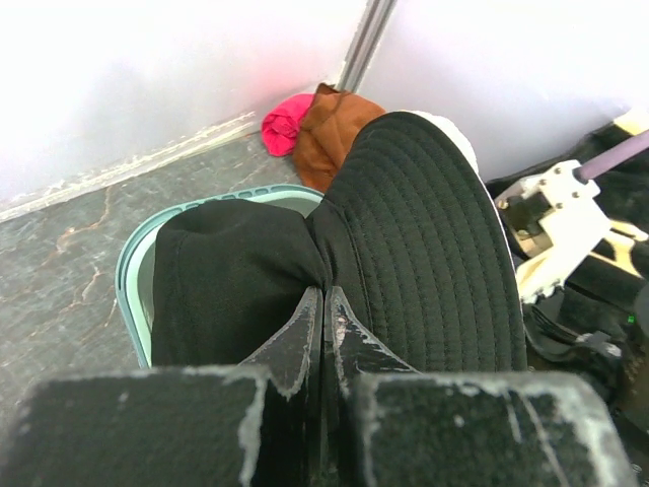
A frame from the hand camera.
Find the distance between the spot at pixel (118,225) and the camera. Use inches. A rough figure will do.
19 in.

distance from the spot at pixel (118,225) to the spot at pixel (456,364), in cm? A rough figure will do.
46 cm.

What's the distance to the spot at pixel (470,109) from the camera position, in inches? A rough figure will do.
24 in.

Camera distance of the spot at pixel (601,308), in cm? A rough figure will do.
42 cm.

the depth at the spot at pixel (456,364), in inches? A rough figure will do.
6 in.

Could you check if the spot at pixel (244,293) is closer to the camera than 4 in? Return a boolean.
False

